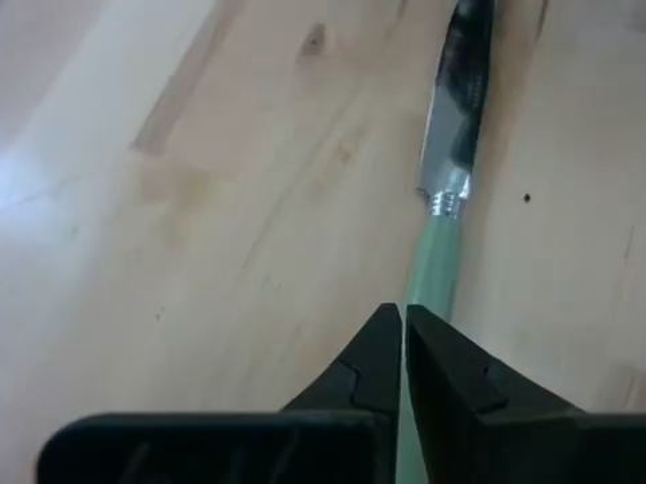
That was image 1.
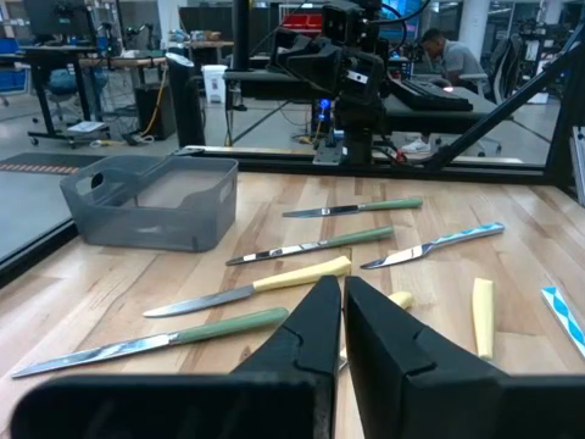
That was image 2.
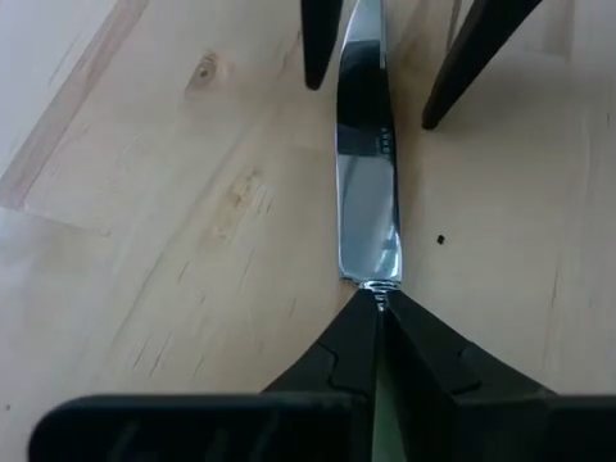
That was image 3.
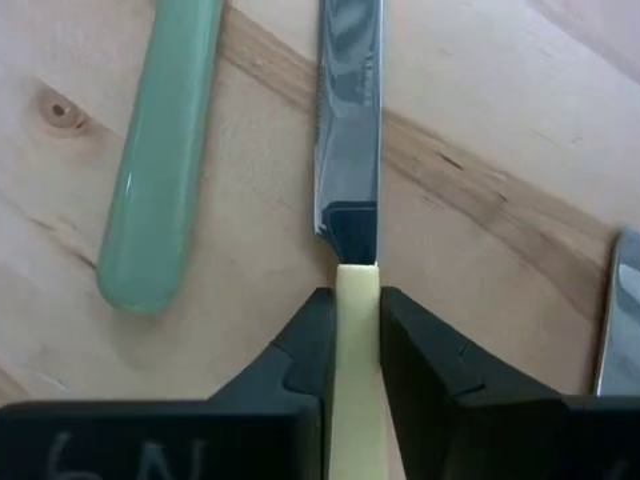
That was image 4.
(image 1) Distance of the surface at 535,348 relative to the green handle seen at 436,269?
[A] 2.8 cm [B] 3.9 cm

B

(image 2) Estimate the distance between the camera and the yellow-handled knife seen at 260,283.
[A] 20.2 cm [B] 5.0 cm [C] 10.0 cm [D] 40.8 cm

D

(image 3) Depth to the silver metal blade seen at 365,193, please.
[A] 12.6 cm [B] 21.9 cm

A

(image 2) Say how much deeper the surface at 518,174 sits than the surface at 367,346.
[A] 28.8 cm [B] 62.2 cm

B

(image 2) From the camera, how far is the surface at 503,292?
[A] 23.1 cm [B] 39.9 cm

B

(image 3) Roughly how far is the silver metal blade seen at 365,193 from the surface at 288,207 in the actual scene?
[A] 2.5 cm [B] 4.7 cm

A

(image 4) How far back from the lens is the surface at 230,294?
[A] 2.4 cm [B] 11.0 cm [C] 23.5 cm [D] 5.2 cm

B

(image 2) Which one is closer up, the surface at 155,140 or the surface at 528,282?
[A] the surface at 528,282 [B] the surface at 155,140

A

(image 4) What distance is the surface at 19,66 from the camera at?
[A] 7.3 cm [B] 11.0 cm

B

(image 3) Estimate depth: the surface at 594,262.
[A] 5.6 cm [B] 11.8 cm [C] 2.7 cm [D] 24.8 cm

B

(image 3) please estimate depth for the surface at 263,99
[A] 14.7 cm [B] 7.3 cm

A

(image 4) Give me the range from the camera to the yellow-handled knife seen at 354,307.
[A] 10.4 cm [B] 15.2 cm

A

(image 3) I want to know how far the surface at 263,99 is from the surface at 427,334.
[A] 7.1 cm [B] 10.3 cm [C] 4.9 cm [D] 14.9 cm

B

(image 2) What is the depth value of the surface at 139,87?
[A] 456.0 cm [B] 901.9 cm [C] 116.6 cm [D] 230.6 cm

A

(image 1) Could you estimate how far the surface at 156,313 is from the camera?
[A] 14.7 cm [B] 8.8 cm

A

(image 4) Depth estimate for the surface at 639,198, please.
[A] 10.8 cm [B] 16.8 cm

A

